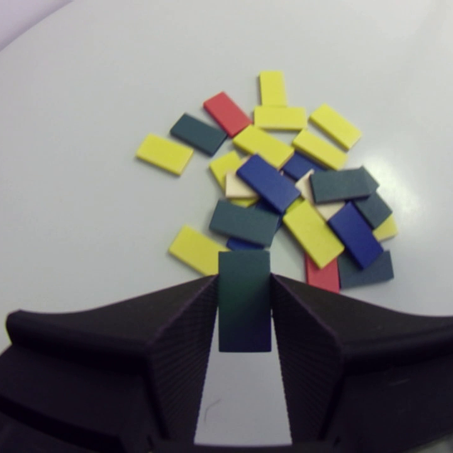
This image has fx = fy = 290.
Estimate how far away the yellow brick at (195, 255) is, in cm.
19.6
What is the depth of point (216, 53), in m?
0.250
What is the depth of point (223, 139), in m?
0.214
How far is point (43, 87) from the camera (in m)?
0.248
